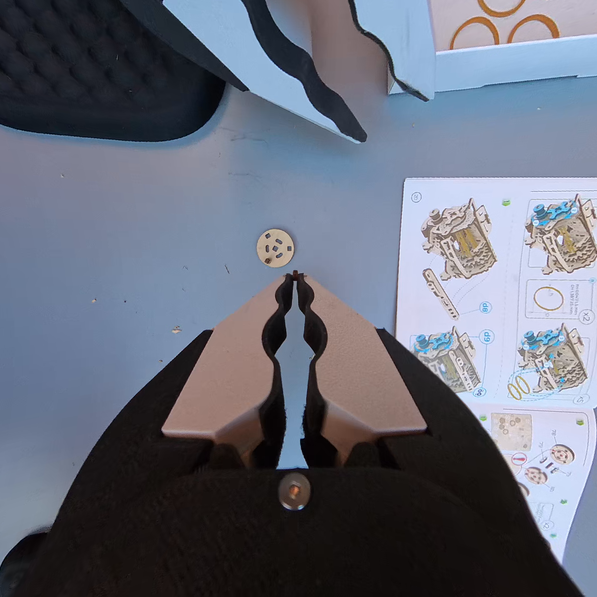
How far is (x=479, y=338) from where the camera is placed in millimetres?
188

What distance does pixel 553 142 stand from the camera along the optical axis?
6.71 inches

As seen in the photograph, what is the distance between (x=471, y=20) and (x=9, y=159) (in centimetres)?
31.2

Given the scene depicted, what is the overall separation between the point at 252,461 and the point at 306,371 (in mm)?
85

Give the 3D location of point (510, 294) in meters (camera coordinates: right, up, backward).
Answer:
(0.143, 0.003, -0.184)

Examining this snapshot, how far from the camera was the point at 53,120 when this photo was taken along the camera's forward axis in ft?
0.566

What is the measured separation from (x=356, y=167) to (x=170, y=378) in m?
0.167

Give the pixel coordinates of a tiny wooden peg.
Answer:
[295, 274]

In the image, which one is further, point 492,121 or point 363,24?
point 492,121

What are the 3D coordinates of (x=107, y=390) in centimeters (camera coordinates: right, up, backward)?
(-15.2, -7.3, -21.6)

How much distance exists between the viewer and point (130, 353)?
210mm

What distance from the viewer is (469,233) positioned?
0.596 ft

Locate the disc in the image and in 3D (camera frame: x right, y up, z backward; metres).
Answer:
(275,248), at (-0.016, 0.035, -0.190)

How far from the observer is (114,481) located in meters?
0.055

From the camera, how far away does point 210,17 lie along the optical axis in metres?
0.103

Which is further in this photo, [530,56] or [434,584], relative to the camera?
[530,56]

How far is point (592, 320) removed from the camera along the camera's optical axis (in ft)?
0.595

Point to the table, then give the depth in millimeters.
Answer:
(114, 222), 195 millimeters

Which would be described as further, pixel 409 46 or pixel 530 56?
pixel 530 56

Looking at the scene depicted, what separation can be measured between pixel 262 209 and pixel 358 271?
3.10 inches
